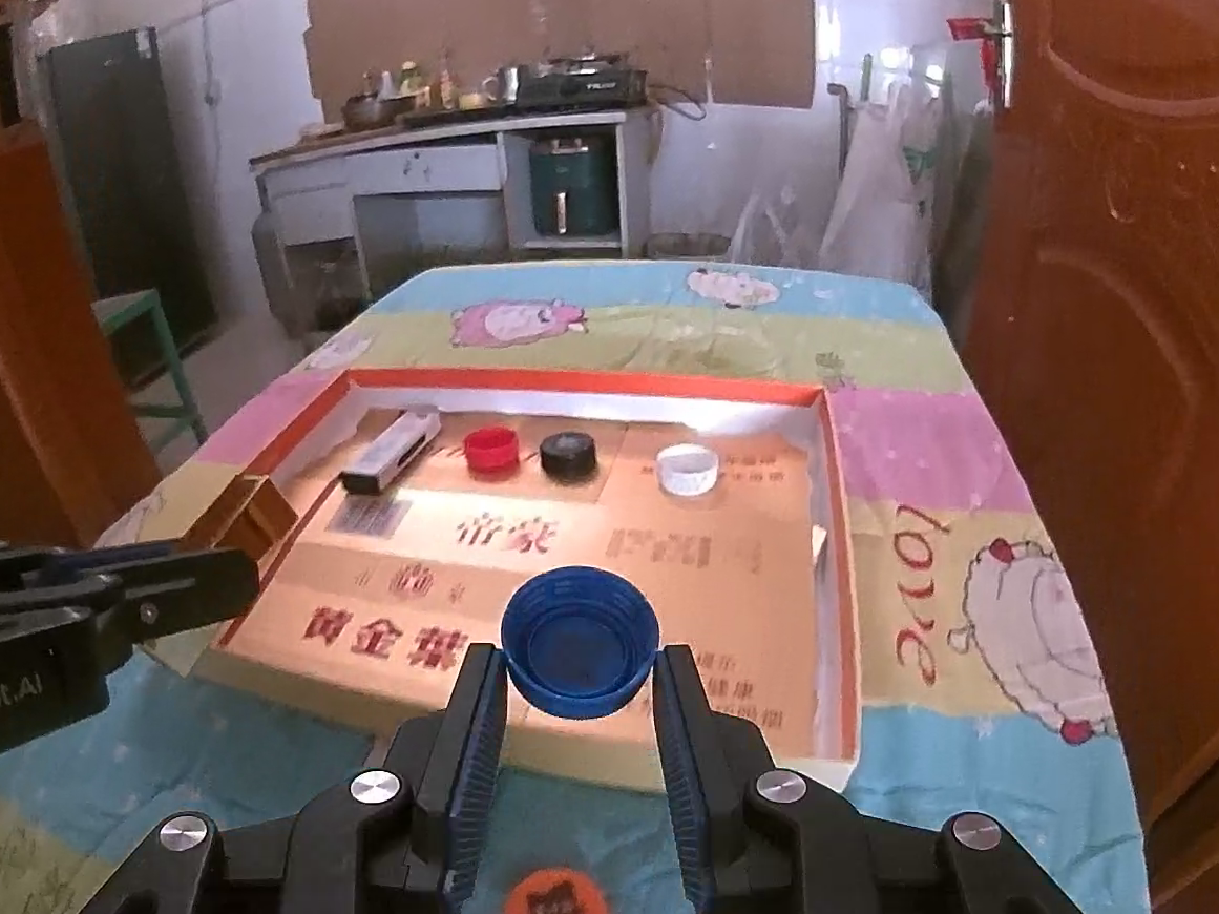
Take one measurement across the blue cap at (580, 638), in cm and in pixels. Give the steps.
Physical size ~ 3.1 cm
Endpoints: (580, 566), (580, 720)
Size in pixels = 720 - 566 = 154 px
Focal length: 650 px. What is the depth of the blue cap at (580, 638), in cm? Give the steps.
Depth = focal length * physical size / size in pixels = 650 * 3.1 / 154 = 13.1 cm
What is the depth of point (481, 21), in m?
1.743
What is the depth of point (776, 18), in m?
1.539
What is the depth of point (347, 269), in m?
1.963
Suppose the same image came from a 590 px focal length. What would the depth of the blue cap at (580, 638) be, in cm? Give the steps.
Depth = focal length * physical size / size in pixels = 590 * 3.1 / 154 = 11.9 cm
